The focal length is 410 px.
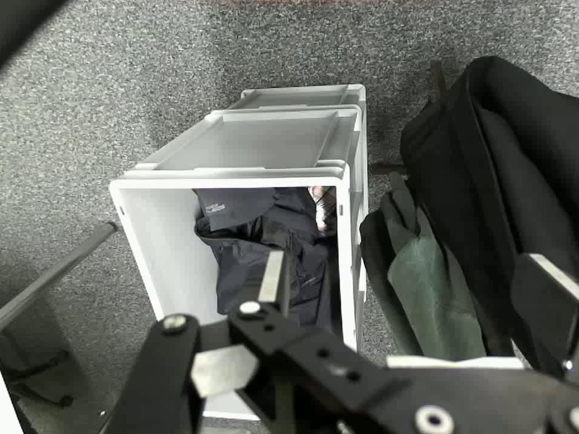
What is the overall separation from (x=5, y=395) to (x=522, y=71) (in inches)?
56.13

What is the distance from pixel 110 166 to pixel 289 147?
1.020 meters

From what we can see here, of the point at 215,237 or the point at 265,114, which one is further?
the point at 265,114

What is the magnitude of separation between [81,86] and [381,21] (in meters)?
1.007

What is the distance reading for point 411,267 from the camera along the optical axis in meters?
0.543

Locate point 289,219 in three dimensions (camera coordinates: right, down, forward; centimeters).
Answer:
(0.2, 0.5, 88.4)

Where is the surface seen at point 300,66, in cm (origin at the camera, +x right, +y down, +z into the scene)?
(3.6, -45.9, 125.8)

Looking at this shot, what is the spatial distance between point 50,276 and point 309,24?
112.5 cm

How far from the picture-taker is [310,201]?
89.3 centimetres

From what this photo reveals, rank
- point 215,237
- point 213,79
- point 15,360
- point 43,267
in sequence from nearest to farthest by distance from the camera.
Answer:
point 215,237 < point 213,79 < point 43,267 < point 15,360

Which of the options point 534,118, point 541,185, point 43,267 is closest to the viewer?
point 541,185

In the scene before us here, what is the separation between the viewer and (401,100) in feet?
4.078

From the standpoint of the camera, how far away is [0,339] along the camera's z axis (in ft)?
7.325

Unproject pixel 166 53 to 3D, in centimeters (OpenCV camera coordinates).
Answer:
(-38.5, -51.6, 132.9)

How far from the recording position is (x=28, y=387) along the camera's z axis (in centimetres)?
232.8

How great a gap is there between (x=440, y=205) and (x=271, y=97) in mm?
764

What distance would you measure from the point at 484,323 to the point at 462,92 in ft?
1.386

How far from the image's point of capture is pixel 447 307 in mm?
479

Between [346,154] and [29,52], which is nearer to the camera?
[346,154]

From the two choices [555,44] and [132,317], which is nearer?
[555,44]

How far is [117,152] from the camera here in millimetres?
1542

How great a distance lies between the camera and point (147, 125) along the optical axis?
1462 millimetres

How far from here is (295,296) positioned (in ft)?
3.473
